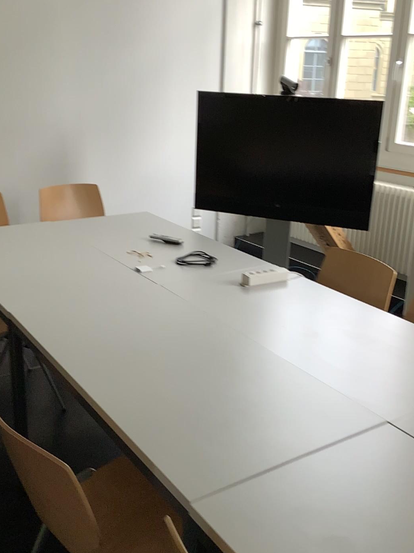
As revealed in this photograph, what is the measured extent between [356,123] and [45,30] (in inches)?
85.8

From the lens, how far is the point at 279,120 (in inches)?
169

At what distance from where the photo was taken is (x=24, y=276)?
2578mm

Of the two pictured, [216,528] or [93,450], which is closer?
[216,528]

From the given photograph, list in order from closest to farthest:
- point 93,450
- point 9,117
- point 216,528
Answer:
point 216,528 < point 93,450 < point 9,117

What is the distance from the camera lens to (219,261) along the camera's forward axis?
9.48 ft

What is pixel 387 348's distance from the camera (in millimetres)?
2068

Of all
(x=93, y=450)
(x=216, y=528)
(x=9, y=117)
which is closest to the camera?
(x=216, y=528)

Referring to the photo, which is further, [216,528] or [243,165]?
[243,165]

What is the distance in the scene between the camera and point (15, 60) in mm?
4232

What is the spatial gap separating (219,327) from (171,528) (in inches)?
36.8

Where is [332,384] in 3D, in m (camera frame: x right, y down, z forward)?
(0.36, 0.30, 1.81)

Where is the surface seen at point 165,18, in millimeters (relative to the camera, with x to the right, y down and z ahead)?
(-313, -1937, 4745)

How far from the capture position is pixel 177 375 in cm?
183

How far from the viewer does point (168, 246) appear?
3.08m

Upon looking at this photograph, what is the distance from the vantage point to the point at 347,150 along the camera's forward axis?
164 inches

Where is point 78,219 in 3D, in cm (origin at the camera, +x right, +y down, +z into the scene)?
(-75, -33, 374)

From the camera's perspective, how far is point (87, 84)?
4557 mm

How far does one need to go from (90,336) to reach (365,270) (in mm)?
1263

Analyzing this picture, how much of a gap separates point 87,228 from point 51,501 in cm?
201

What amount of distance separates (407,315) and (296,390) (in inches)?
32.4

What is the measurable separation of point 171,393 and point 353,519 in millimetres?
620

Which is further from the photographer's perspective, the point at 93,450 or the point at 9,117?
the point at 9,117
